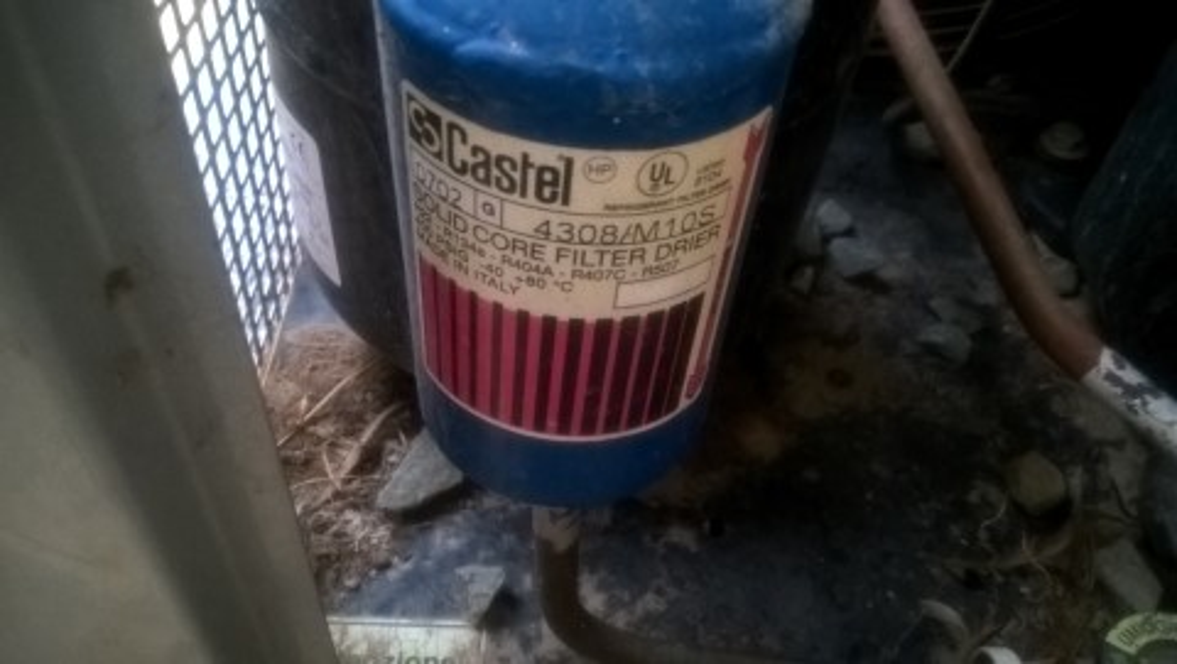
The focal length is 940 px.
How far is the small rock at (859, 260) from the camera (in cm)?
45.6
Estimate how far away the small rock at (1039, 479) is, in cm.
36.9
